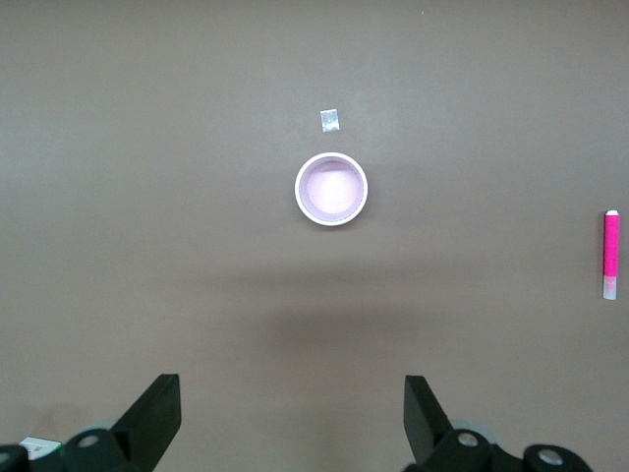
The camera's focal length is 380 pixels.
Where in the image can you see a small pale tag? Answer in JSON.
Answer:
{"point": [331, 120]}
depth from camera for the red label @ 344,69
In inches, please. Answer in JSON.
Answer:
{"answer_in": null}
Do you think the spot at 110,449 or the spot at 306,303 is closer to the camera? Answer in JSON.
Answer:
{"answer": "spot at 110,449"}
